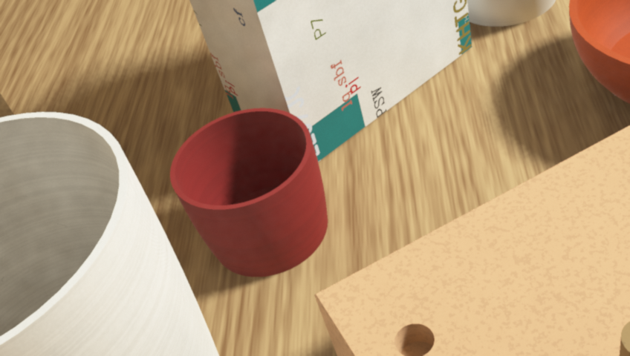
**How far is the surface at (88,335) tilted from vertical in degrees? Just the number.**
1

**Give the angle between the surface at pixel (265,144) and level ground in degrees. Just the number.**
87

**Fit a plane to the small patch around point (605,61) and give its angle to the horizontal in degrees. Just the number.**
87

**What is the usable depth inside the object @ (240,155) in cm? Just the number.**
4

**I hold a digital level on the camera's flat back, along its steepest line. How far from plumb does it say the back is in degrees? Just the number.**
42

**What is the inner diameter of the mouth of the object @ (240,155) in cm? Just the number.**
5

